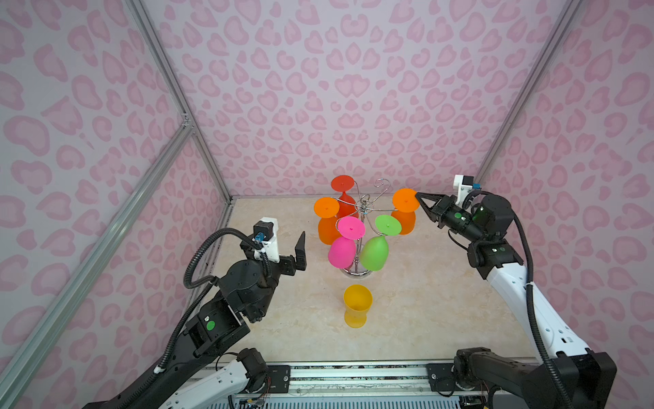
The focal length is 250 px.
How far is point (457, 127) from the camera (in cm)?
99.7
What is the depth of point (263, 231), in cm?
47.3
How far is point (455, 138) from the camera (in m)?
1.039
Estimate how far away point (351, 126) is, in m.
0.994
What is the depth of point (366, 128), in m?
1.006
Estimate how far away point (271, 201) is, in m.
1.216
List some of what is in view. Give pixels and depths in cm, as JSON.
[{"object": "pink wine glass", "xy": [342, 253], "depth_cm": 76.7}, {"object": "red wine glass", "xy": [343, 183], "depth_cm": 81.5}]
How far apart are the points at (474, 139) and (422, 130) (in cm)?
22.5
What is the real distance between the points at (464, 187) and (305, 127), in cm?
62.8
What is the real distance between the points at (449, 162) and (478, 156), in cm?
11.9
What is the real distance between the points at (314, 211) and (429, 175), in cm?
68.6
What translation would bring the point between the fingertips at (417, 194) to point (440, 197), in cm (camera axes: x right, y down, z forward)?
4.6, 1.0, -4.7
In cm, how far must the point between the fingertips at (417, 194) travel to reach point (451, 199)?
10.7
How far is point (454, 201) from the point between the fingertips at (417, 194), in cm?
10.9
